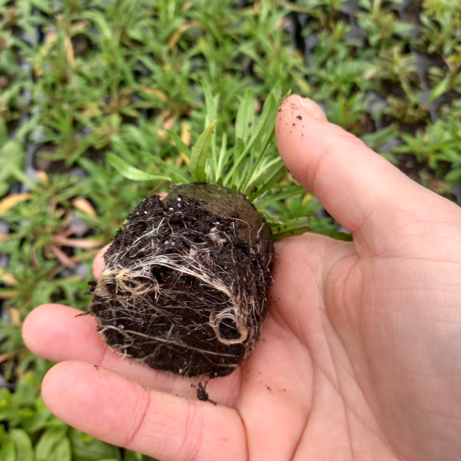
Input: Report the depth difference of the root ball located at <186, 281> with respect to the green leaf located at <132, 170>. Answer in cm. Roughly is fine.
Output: -3 cm
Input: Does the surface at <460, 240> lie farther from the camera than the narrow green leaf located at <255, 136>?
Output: no
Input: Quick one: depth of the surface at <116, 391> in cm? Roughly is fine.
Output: 16 cm
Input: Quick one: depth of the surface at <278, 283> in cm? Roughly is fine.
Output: 18 cm
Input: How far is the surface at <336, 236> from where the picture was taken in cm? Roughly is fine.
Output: 17 cm
